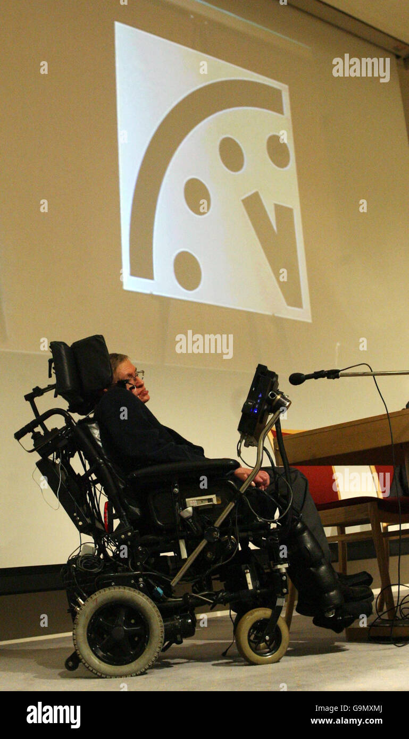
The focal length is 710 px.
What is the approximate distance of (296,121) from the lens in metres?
4.80

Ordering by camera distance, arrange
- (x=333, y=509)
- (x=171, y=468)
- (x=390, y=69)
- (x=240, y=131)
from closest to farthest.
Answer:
(x=171, y=468)
(x=333, y=509)
(x=240, y=131)
(x=390, y=69)

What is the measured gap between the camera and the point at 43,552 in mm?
3203

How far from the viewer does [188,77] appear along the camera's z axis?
13.7 ft

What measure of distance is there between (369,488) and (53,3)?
3351 millimetres

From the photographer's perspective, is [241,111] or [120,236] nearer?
[120,236]

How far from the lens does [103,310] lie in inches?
140

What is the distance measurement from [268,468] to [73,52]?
2.63m

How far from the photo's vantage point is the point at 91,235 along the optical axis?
11.8 ft

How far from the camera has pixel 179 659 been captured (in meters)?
2.19

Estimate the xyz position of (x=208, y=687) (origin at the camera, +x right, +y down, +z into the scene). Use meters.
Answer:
(0.01, 0.72, 1.61)

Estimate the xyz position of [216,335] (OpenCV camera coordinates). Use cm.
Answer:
(7, -19, 403)

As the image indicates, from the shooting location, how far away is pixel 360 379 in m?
4.80

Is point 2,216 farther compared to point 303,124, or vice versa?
point 303,124

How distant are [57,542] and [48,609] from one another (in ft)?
1.02

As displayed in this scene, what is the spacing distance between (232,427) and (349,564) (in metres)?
1.17

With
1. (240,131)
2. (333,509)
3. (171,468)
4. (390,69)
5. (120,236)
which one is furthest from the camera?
(390,69)

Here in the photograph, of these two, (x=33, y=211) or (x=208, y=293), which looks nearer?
(x=33, y=211)

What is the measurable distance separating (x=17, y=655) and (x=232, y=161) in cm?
297

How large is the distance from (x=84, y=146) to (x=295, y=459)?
2.10 metres

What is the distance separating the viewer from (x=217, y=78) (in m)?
4.36

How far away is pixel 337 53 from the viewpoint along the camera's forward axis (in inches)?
210

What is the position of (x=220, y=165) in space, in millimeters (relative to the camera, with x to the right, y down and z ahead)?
(95, -1210, 4234)
